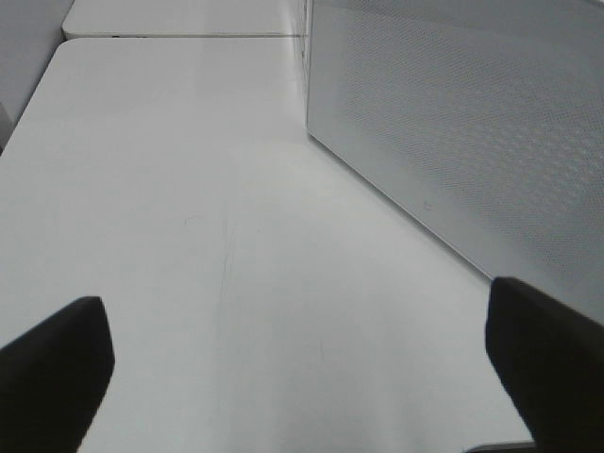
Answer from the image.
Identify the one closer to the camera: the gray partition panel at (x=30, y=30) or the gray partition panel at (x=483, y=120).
the gray partition panel at (x=483, y=120)
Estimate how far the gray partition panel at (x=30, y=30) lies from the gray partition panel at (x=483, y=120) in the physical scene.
56.6cm
